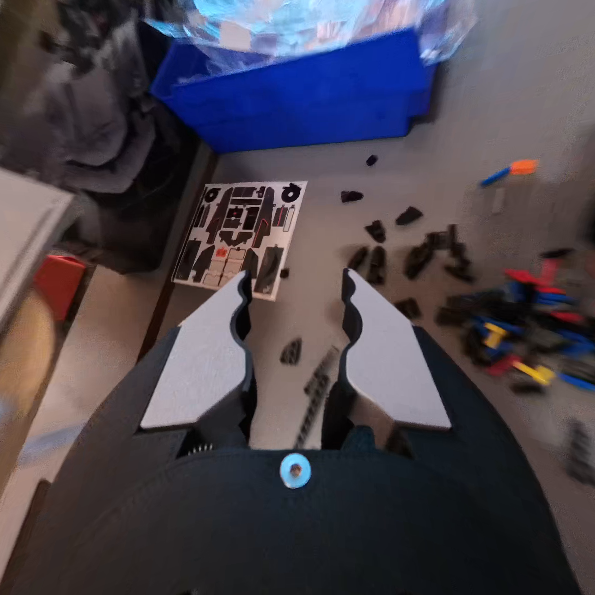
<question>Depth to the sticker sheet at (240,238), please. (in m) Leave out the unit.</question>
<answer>0.311</answer>
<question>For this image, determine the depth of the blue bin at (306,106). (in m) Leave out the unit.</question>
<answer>0.258</answer>
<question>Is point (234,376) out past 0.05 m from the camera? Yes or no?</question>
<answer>yes</answer>
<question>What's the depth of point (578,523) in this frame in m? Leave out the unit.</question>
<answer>0.151</answer>
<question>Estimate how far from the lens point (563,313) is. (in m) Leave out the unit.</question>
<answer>0.176</answer>
